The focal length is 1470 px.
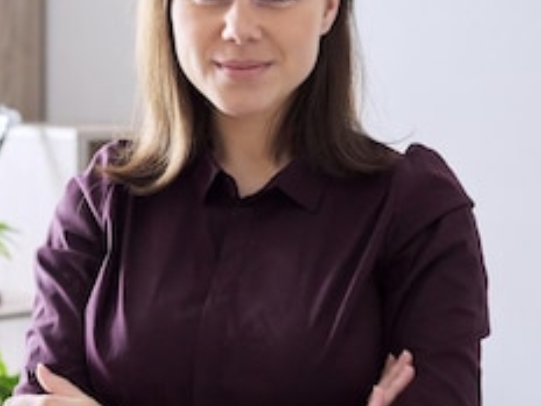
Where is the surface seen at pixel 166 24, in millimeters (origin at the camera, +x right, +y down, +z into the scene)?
(-92, -158, 1312)

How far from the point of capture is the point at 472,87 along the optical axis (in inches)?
91.0

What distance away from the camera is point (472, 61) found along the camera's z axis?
2.31 m

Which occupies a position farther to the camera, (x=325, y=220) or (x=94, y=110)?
(x=94, y=110)

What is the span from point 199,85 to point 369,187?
0.56 feet

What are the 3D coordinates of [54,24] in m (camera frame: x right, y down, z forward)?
(-0.45, -0.37, 3.08)

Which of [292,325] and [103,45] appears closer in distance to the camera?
[292,325]

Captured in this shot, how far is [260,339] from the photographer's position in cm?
121

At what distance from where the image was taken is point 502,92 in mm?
2265

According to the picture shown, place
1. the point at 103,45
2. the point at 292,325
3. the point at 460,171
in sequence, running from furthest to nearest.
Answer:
the point at 103,45
the point at 460,171
the point at 292,325

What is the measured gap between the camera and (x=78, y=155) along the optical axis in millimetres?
2556

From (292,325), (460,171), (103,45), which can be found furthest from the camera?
(103,45)

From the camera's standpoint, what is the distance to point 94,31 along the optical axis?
2.99 metres

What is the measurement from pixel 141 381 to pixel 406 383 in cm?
23

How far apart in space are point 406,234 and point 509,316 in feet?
3.52

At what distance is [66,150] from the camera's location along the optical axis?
8.46ft

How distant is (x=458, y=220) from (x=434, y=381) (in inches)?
5.7

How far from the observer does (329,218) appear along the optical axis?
1256mm

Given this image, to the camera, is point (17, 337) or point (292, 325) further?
point (17, 337)

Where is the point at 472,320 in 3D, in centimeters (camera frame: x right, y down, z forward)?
(17, 10, 124)

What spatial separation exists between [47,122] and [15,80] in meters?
0.11

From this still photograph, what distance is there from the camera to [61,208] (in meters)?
1.37

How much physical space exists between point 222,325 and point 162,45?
27 cm
